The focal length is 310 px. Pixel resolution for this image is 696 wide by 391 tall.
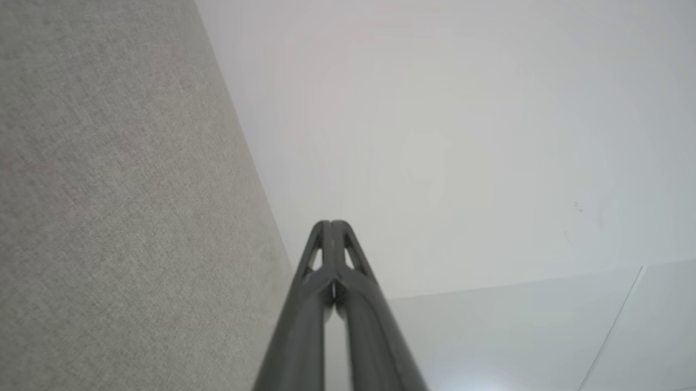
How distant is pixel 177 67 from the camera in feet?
0.889

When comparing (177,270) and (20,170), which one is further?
(177,270)

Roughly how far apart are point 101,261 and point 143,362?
7.1cm

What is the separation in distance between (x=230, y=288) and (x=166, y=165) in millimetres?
137

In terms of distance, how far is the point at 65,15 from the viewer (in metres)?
0.162

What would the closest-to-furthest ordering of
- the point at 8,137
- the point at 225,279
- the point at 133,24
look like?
the point at 8,137 < the point at 133,24 < the point at 225,279

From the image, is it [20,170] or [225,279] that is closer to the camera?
[20,170]

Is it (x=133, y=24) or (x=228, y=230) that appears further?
(x=228, y=230)

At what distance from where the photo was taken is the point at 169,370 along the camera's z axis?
0.209m

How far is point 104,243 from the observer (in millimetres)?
170

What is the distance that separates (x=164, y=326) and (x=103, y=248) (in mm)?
72

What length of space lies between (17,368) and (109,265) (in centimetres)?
6.1

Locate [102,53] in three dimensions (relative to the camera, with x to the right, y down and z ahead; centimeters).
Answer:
(-16.0, -9.3, 18.6)

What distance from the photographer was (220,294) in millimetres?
278

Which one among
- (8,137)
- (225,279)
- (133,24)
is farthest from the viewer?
(225,279)

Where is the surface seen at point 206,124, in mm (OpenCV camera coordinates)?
(-144, -72, 305)

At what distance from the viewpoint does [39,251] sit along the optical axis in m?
0.136

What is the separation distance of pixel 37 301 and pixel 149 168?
4.19 inches

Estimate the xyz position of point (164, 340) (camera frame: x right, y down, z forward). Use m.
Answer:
(-0.126, 0.100, 0.206)

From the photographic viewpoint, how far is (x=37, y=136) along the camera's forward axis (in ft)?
0.460

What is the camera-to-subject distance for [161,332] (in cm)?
20.5

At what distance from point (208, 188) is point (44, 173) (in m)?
0.147

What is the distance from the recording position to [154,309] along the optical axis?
20.1cm
